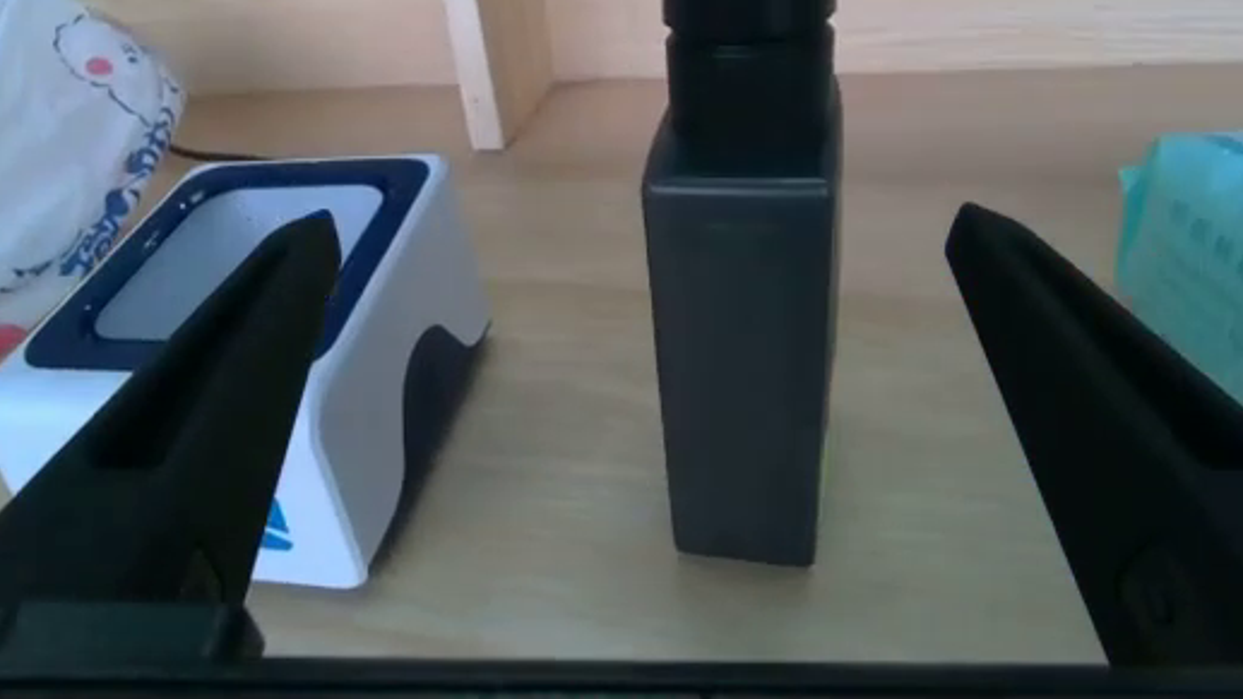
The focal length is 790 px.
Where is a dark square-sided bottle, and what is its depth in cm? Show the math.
Position in the image: (744, 243)
Edges: (646, 232), (838, 238)
Apparent size = sqrt((838 - 646)**2 + (238 - 232)**2) = 192 px
True size ~ 3.5 cm
Depth = focal length * true size / apparent size = 790 * 3.5 / 192 = 14.4 cm
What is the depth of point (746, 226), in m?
0.142
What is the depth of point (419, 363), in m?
0.223
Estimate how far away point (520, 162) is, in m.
0.407
